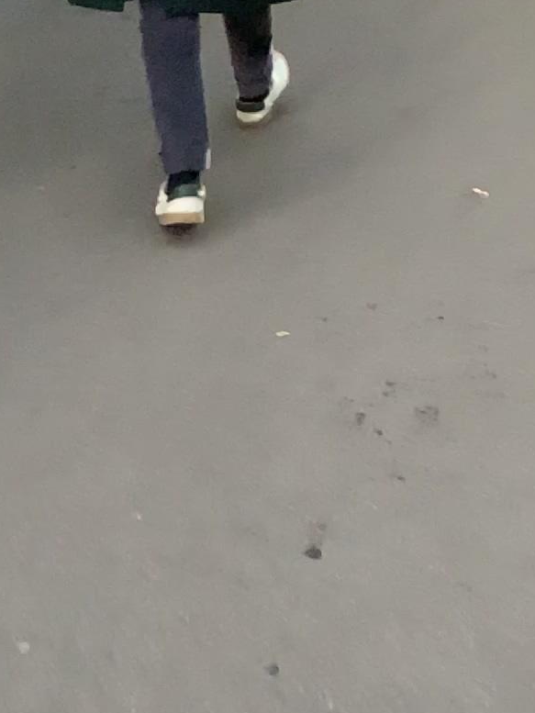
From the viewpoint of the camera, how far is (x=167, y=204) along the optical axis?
132 inches

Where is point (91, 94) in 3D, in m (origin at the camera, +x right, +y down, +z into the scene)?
(-0.52, -0.79, 4.45)

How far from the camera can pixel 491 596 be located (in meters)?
2.19

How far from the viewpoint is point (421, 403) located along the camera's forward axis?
2716mm

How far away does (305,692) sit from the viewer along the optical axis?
6.61 ft

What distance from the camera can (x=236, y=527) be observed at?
7.82 feet

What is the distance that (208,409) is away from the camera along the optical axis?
8.95ft

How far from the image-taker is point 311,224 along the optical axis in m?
3.51

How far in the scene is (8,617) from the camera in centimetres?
219

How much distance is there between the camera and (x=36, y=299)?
319 cm
